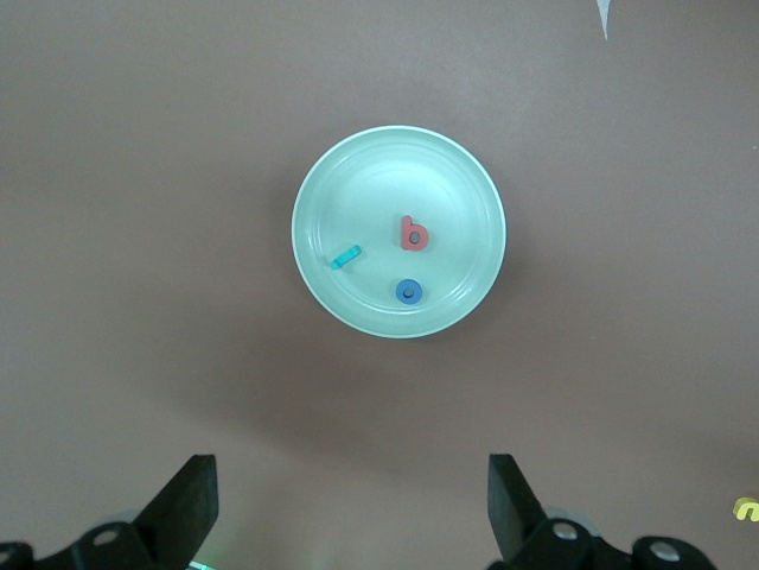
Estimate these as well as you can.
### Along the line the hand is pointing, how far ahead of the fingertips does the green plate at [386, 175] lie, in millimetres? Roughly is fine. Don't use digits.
Two hundred seventy-seven millimetres.

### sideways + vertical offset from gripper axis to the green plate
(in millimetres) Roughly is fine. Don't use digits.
Twelve millimetres to the right, one hundred forty-five millimetres up.

